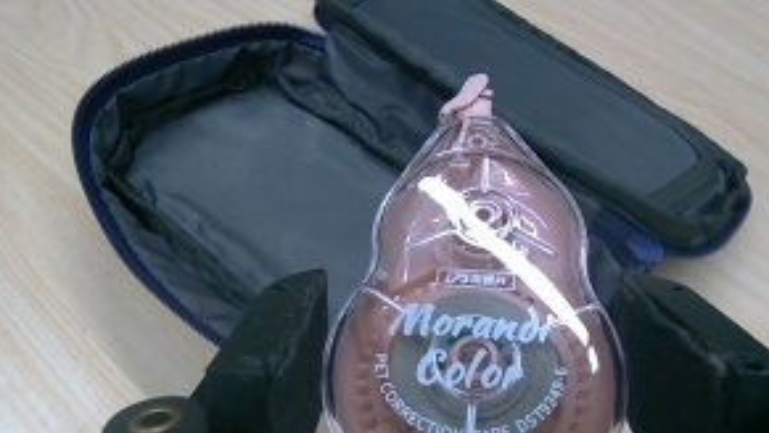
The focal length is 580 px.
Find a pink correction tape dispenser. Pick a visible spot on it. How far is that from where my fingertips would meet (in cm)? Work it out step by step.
Where the fingertips would meet: at (467, 307), depth ≈ 11.2 cm
Pink correction tape dispenser: at (474, 384), depth ≈ 8.5 cm
Ahead = object depth − fingertip depth = 8.5 − 11.2 = -2.7 cm
Right of the fingertips ≈ -0.1 cm
Down from the fingertips ≈ 1.0 cm
Straight-line distance = √(ahead² + right² + down²) = √((-2.7)² + (-0.1)² + 1.0²) = 2.9 cm
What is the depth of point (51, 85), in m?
0.283
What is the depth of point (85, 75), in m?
0.287
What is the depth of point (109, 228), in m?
0.190
